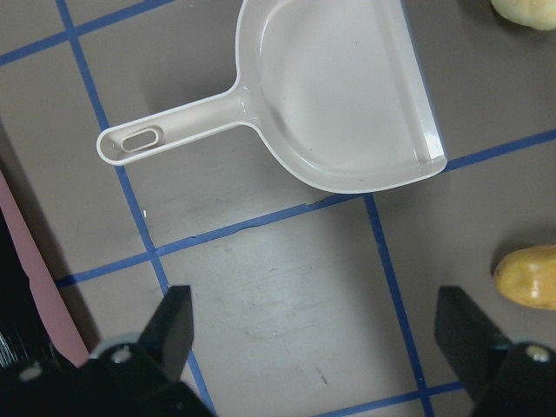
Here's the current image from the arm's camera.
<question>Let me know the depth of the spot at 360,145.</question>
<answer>Close to 40.1 centimeters.</answer>
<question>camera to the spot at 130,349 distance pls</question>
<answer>Roughly 9.8 centimeters.</answer>
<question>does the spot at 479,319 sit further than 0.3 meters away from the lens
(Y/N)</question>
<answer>N</answer>
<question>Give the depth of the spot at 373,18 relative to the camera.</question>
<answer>The spot at 373,18 sits about 39.0 centimeters away.</answer>
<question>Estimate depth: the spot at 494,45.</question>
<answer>Roughly 40.2 centimeters.</answer>
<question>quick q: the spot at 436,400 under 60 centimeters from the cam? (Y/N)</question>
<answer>Y</answer>
